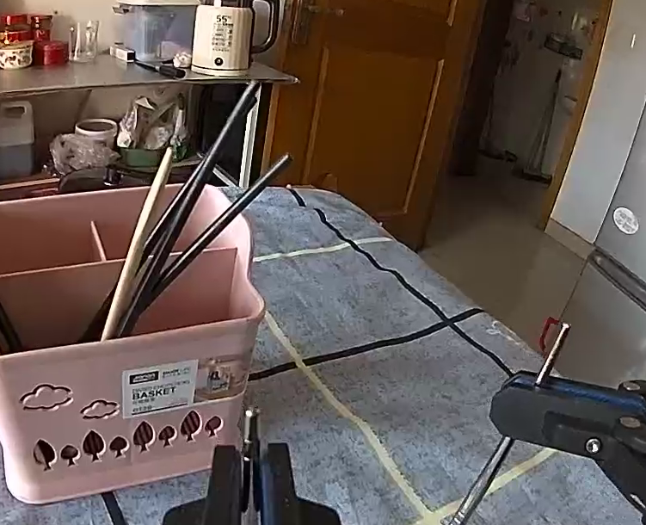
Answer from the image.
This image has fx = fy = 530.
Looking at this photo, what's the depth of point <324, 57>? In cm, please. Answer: I'd say 147.1 centimeters.
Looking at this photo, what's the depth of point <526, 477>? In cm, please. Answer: I'd say 32.9 centimeters.
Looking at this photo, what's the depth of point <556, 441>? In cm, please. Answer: I'd say 14.9 centimeters.
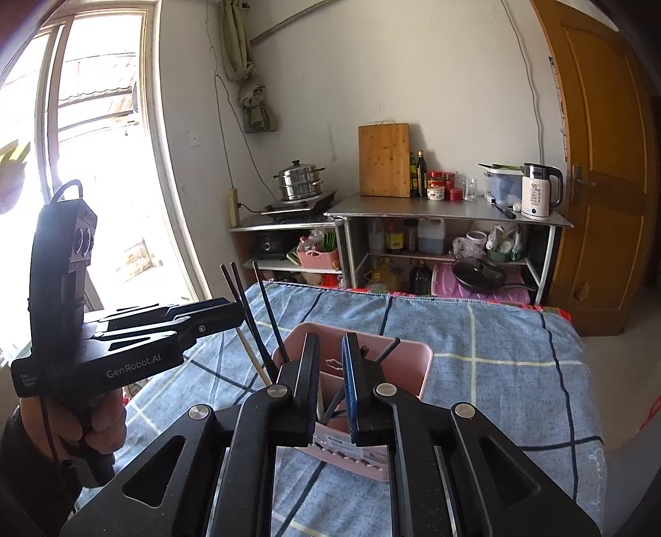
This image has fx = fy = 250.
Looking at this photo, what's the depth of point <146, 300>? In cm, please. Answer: I'd say 231.6 centimeters.
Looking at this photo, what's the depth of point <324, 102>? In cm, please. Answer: I'd say 131.3 centimeters.
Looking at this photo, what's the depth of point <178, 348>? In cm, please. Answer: I'd say 10.8 centimeters.
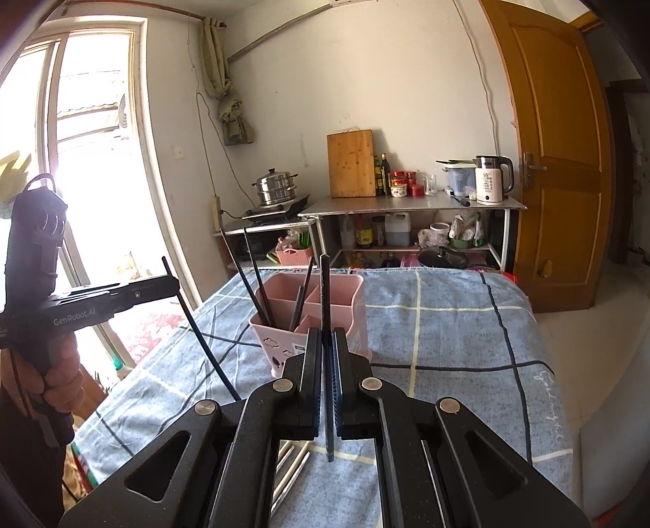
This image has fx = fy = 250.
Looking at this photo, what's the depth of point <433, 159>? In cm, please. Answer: I'd say 132.2 centimeters.
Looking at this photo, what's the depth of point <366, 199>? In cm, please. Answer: I'd say 143.2 centimeters.
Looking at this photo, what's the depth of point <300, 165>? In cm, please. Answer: I'd say 163.8 centimeters.
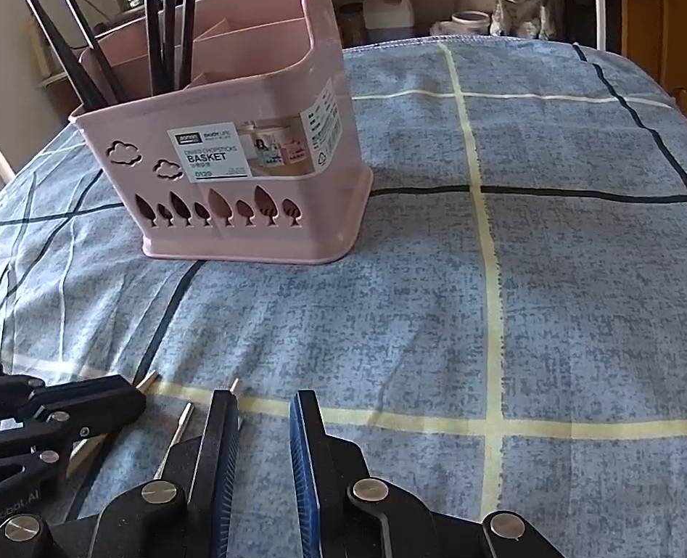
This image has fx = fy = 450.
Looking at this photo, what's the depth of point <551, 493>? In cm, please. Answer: I'd say 13.5 centimeters.
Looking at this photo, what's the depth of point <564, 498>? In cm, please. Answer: I'd say 13.3 centimeters.
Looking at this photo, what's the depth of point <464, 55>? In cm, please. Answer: I'd say 42.4 centimeters.
